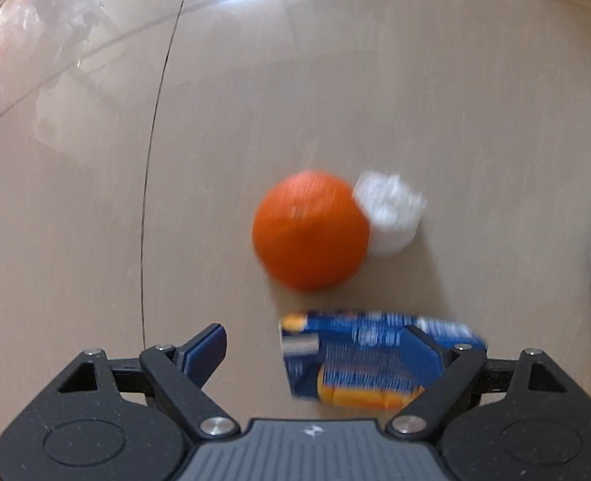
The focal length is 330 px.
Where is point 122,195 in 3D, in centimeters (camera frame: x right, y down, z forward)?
(-16.0, -4.2, 27.0)

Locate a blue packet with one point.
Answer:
(360,352)

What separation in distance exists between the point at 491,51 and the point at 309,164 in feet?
0.653

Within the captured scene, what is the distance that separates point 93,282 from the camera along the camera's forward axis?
26.4 centimetres

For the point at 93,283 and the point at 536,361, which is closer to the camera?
the point at 536,361

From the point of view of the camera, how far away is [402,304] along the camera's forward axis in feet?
0.692

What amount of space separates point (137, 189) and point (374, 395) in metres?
0.251

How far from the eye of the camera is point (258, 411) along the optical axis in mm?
220

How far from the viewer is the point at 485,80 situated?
0.705 ft

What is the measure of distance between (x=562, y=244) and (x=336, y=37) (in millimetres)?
254

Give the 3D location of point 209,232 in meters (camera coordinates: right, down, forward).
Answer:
(-0.067, -0.006, 0.249)

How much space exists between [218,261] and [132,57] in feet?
0.860

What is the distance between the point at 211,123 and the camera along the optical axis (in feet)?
0.856

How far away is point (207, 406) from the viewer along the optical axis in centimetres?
6.7

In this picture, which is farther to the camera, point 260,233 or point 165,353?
point 260,233

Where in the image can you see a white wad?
(389,211)

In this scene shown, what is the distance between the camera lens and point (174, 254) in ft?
0.826

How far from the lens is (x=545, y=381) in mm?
68

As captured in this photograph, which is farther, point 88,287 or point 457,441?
point 88,287
